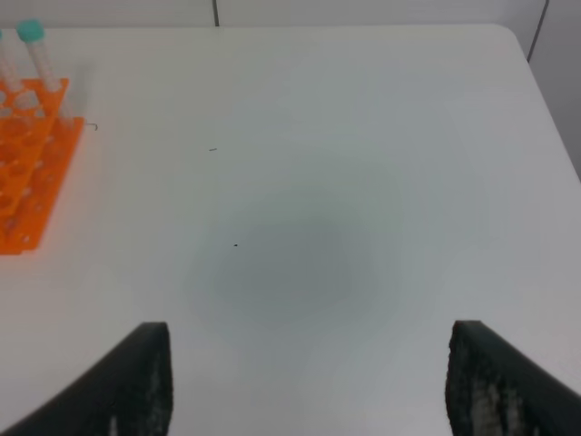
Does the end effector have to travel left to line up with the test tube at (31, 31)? yep
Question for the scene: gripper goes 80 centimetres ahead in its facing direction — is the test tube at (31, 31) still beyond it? nope
